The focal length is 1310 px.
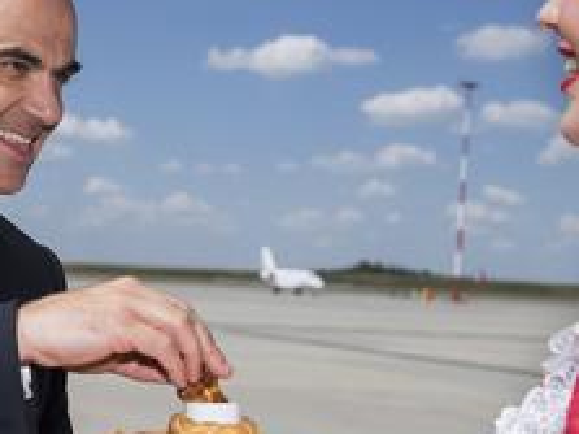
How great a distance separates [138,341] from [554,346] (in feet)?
2.00

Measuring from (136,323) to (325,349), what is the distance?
25.5 metres

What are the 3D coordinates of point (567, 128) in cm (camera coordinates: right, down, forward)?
(37, -12, 182)

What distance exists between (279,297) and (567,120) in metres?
66.4

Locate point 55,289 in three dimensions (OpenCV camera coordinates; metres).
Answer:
(-0.52, 0.16, 2.88)

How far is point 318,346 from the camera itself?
27749 mm

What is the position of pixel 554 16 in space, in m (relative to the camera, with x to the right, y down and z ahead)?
(0.35, -0.26, 1.79)

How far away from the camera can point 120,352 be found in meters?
1.76

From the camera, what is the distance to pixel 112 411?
46.2 feet

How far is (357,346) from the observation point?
2880 centimetres

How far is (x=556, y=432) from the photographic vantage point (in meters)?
1.73

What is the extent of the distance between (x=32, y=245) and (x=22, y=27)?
2.13 ft

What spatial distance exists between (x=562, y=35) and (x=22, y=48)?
1050 millimetres

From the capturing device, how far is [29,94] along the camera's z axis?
2390mm

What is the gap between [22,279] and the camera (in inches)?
108

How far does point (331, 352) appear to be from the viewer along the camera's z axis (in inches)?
1040

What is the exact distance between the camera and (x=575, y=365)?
1858mm

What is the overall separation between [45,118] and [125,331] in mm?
776
